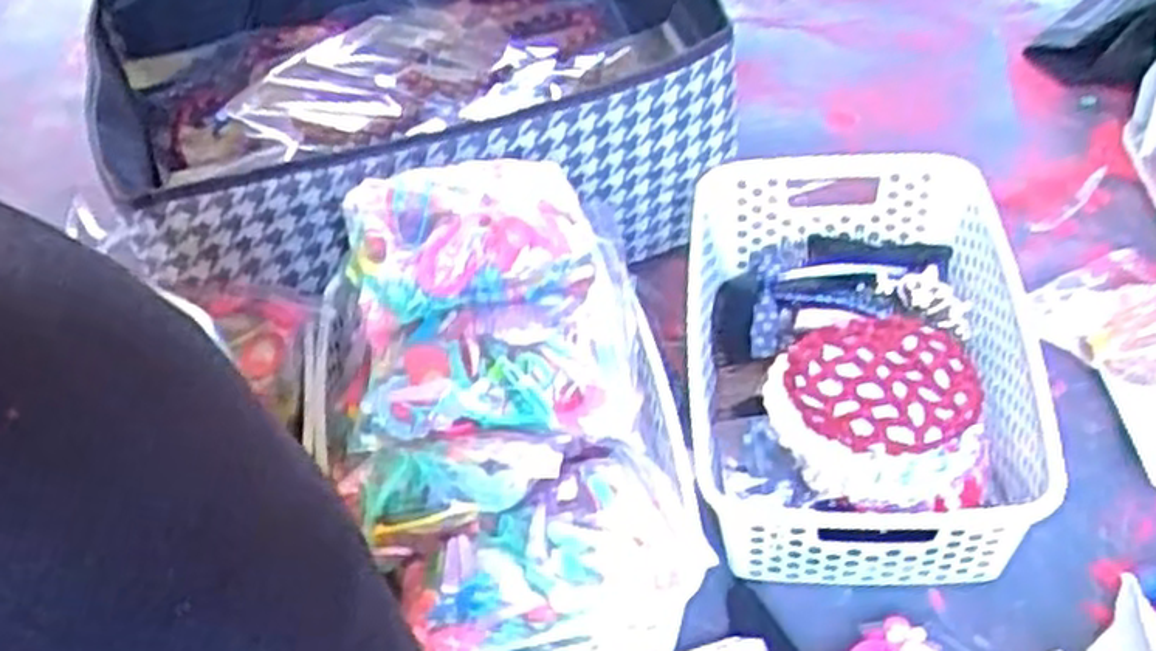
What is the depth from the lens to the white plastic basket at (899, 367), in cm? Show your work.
Opposite edges: (877, 155), (877, 585)
True size across the view ≈ 26.1 cm
Size in pixels = 585 - 155 = 430 px
Focal length ≈ 1100 px
Depth = focal length × true size / size in pixels = 1100 × 26.1 / 430 = 66.8 cm
